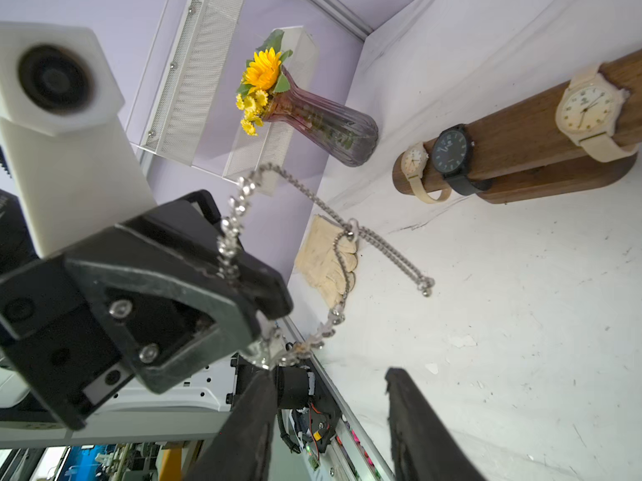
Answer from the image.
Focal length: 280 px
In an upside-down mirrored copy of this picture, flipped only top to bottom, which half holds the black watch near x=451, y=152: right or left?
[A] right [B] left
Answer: [A] right
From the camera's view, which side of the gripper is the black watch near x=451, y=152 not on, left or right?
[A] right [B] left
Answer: [B] left
